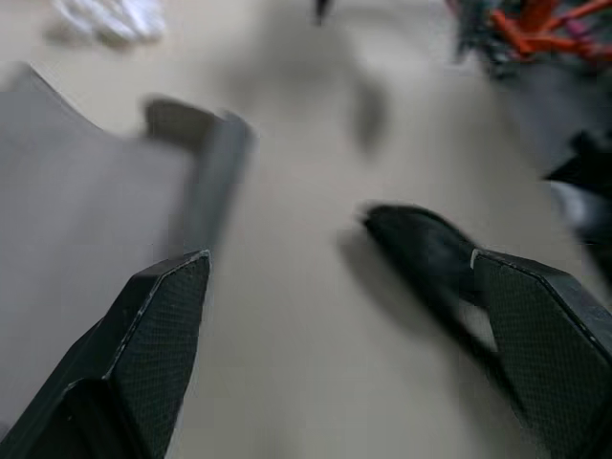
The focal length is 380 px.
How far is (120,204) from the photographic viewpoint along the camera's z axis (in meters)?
0.187

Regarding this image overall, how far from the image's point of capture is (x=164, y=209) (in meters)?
0.189

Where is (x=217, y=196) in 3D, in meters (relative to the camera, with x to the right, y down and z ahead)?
(-0.040, -0.017, 0.171)

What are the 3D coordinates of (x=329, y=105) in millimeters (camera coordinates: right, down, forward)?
(15, -83, 245)

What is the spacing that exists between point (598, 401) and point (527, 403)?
0.060 ft

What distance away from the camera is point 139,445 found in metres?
0.061

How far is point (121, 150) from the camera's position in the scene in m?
0.205

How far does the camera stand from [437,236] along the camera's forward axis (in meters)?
0.170

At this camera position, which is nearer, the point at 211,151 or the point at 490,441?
the point at 490,441

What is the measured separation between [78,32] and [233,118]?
0.157 m

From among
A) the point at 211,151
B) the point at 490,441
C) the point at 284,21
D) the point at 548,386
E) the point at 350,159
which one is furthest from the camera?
the point at 284,21

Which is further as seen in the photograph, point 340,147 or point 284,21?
point 284,21

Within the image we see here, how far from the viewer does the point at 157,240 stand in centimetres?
17.9

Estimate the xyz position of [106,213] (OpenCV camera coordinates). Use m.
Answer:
(-0.098, -0.010, 0.183)

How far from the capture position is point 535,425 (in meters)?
0.073

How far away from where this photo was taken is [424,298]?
0.538 ft

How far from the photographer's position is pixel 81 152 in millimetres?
202

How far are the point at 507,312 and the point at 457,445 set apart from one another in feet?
0.286

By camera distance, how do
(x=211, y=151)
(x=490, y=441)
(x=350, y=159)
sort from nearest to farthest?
(x=490, y=441), (x=211, y=151), (x=350, y=159)

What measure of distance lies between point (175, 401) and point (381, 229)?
0.122m

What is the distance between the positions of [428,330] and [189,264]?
4.71 inches

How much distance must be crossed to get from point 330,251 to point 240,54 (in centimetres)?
17.0

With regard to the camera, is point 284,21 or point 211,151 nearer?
point 211,151
